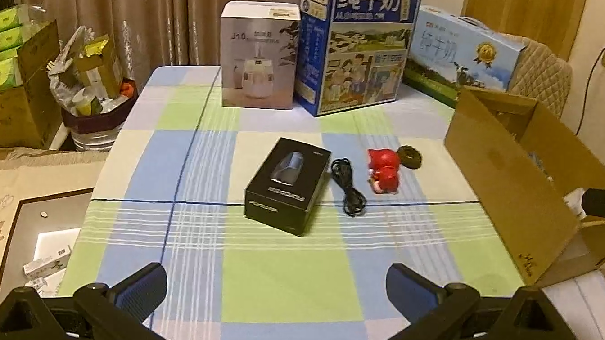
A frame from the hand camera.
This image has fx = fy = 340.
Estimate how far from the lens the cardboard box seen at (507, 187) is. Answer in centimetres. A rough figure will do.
40cm.
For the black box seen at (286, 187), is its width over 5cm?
Yep.
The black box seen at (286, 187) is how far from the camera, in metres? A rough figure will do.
0.40m.
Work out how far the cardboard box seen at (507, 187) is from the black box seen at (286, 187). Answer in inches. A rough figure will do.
12in.
